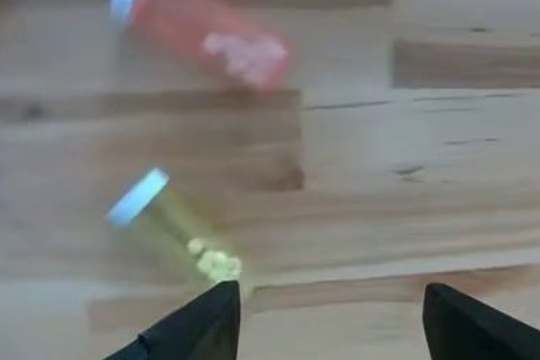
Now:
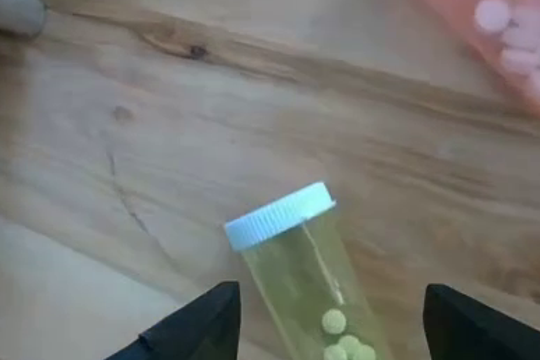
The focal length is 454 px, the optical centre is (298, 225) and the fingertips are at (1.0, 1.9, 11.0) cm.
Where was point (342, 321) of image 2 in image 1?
[199, 243]
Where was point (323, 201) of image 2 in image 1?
[161, 179]
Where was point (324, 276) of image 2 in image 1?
[177, 223]
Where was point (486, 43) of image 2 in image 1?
[215, 61]
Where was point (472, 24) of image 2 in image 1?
[203, 51]
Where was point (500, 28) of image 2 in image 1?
[220, 52]
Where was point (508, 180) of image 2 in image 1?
[257, 131]
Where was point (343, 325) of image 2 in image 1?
[201, 246]
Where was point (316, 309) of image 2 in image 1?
[182, 244]
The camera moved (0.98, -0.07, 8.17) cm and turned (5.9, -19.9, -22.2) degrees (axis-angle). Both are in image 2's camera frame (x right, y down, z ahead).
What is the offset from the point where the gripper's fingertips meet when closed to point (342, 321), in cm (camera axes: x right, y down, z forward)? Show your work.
In image 1: (199, 243)
Lens distortion: small
Without the rotation = (199, 243) rotated by (-5.9, 19.9, 22.2) degrees = (346, 281)
Disparity in y = 281 - 321 = -40 px
Pixels from centre = 281 - 225 = 56 px
Depth = (focal length * move down - pixels from centre * move ahead) / disparity = (454 * (-0.07) - 56 * 8.17) / (-40) = (-31.78 - 457.52) / (-40) = -489.3 / (-40) = 12.2 cm
Right of the camera = (x - centre x) * depth / focal length = (342 - 298) * 12.2 / 454 = 1.2 cm
Down from the camera = (y - centre y) * depth / focal length = (321 - 225) * 12.2 / 454 = 2.6 cm
Offset = (right, down, depth) - fingertips = (1.2, 2.6, 12.2) - (1.0, 1.9, 11.0) = (0.2, 0.7, 1.2) cm
Between the fingers? maybe
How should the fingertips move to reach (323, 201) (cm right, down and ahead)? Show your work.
In image 1: (161, 179)
Lens distortion: small, but the point shifts too little to triangulate reliably
Estimated depth ~ 11.7 cm
Right of the camera = (x - centre x) * depth / focal length = (323 - 298) * 11.7 / 454 = 0.6 cm
Down from the camera = (y - centre y) * depth / focal length = (201 - 225) * 11.7 / 454 = -0.6 cm
Offset = (right, down, depth) - fingertips = (0.6, -0.6, 11.7) - (1.0, 1.9, 11.0) = (-0.4, -2.5, 0.7) cm
Between the fingers? no
